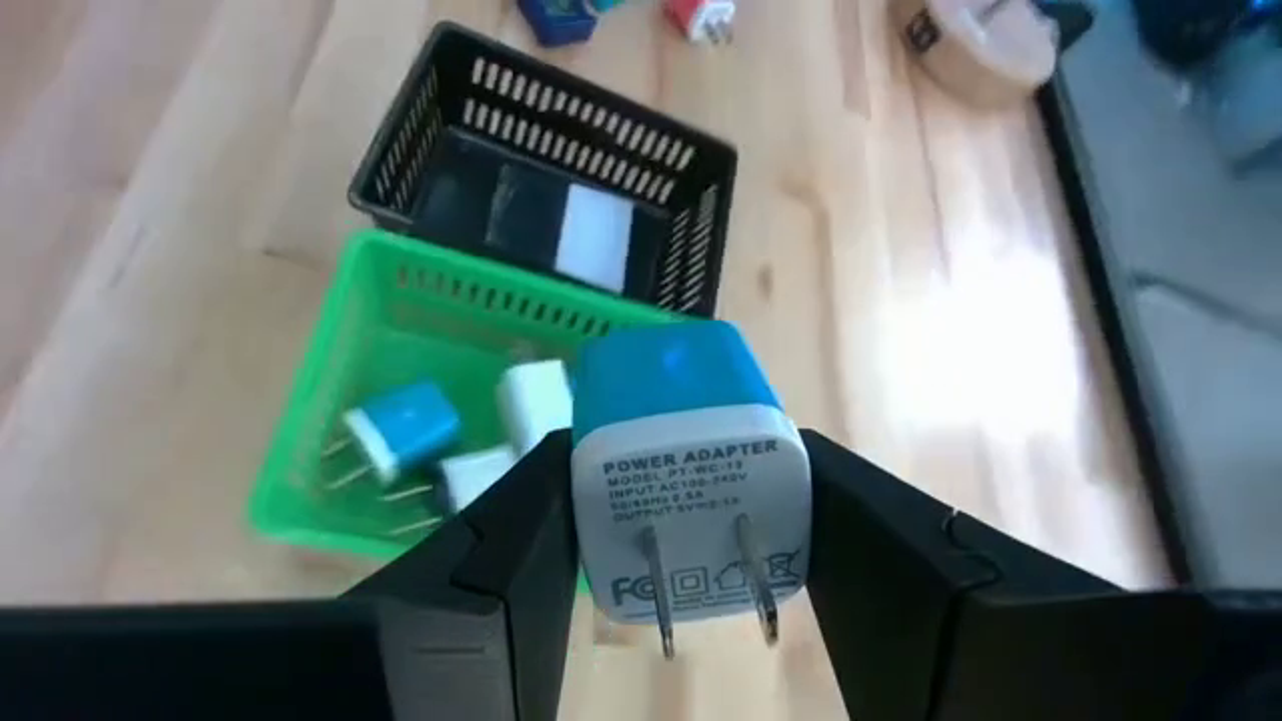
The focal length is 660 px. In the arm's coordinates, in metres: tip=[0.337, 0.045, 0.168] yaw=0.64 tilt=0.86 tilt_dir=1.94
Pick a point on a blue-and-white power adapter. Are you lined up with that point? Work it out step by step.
Blue-and-white power adapter: pixel (682, 433)
Where the gripper would land, going straight down: (701, 466)
Offset right in the picture ≈ -0.012 m
Offset up in the picture ≈ -0.003 m
Picture right, in the arm's axes = (cos(yaw), sin(yaw)) = (cos(0.64), sin(0.64)) = (0.802, 0.597)
Picture up, in the arm's axes = (-sin(yaw), cos(yaw)) = (-0.597, 0.802)
Move = offset right × picture right + offset up × picture up = -0.012 × (0.802, 0.597) + (-0.003) × (-0.597, 0.802) = (-0.008, -0.010) m
New position = tip + move = (0.337, 0.045) + (-0.008, -0.010) = (0.329, 0.035) m
Distance to move = √((-0.008)² + (-0.010)²) = 0.013 m
Lined up (within 0.02 m)? 0.013 < 0.02, so yes
